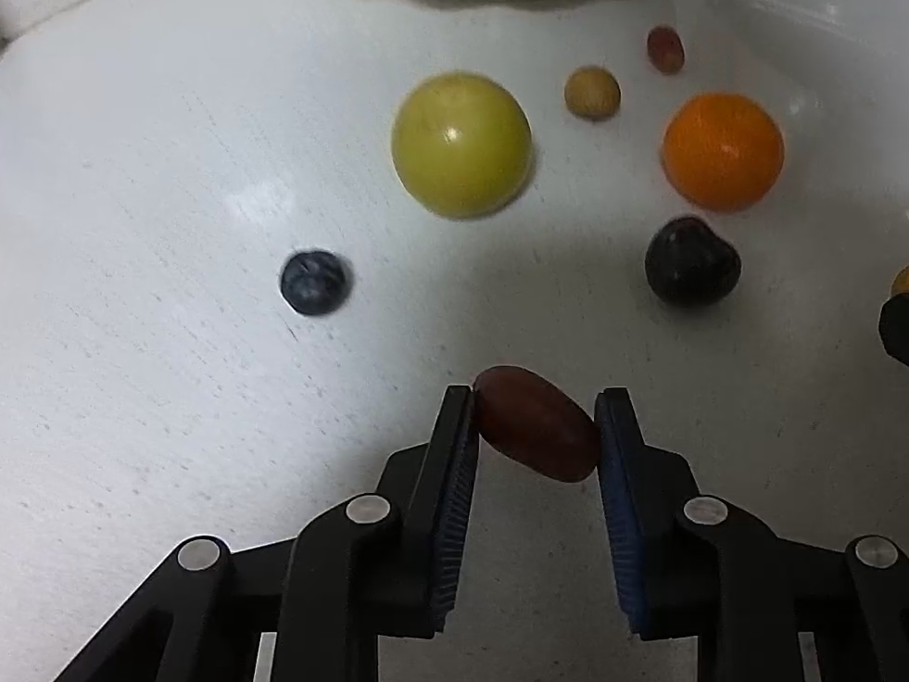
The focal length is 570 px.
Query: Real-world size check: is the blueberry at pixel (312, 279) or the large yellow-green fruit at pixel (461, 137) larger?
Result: large yellow-green fruit
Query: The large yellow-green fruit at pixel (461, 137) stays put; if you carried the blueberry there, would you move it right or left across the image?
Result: right
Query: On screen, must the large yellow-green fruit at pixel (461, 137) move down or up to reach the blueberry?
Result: down
